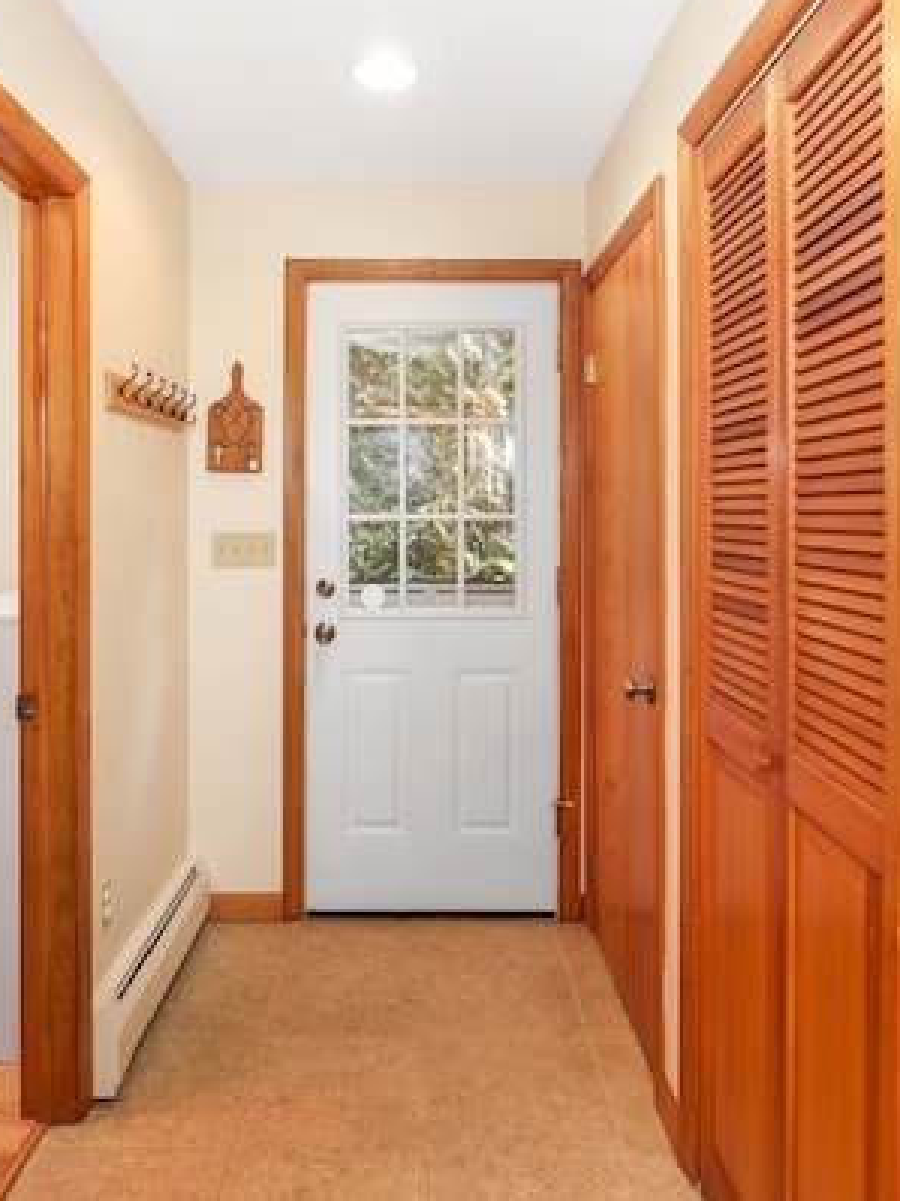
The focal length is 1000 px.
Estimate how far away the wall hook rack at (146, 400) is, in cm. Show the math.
Endpoints: (106, 382), (197, 411)
True size ~ 25.4 cm
Size in pixels = sqrt((197 - 106)**2 + (411 - 382)**2) = 96 px
Depth = focal length * true size / size in pixels = 1000 * 25.4 / 96 = 264.6 cm
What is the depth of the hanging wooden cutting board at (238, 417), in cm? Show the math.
Endpoints: (236, 361), (232, 473)
True size ~ 35.1 cm
Size in pixels = sqrt((236 - 232)**2 + (473 - 361)**2) = 112 px
Depth = focal length * true size / size in pixels = 1000 * 35.1 / 112 = 313.4 cm
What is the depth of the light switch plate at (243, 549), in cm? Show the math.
Endpoints: (210, 550), (276, 549)
True size ~ 21.3 cm
Size in pixels = sqrt((276 - 210)**2 + (550 - 549)**2) = 66 px
Depth = focal length * true size / size in pixels = 1000 * 21.3 / 66 = 322.7 cm
